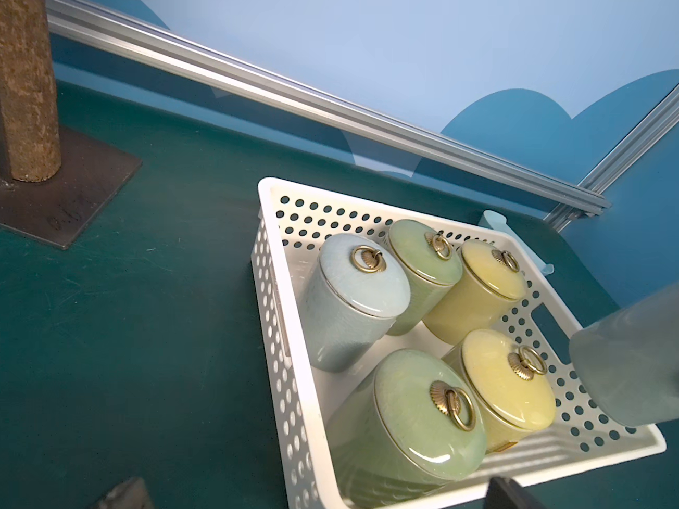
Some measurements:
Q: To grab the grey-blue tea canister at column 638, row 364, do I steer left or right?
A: Right.
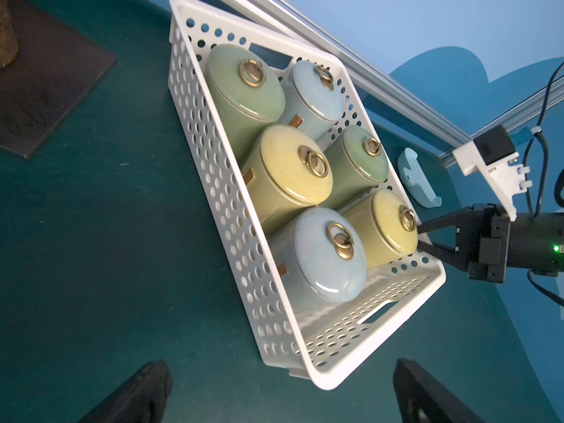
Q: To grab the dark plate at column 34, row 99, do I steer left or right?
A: Left.
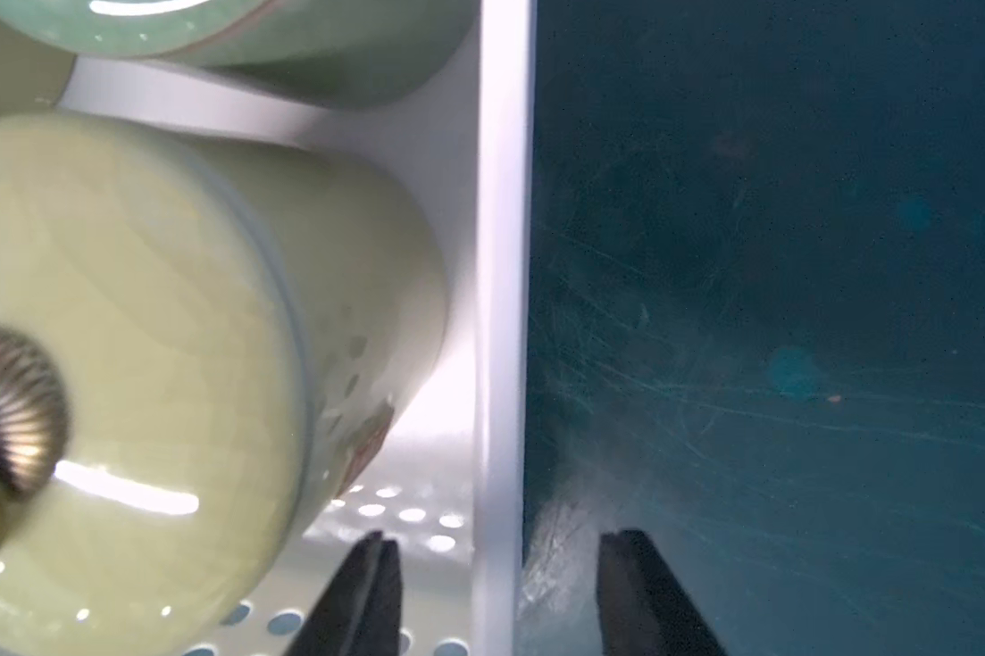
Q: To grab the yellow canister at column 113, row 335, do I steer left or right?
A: Left.
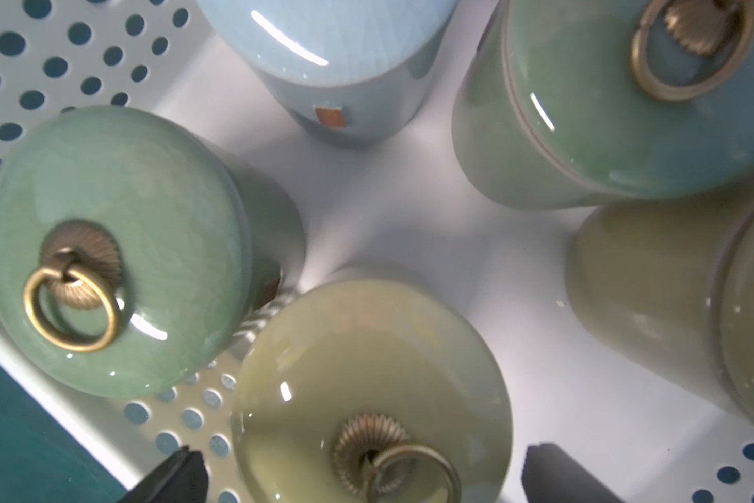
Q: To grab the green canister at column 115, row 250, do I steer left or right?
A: Left.
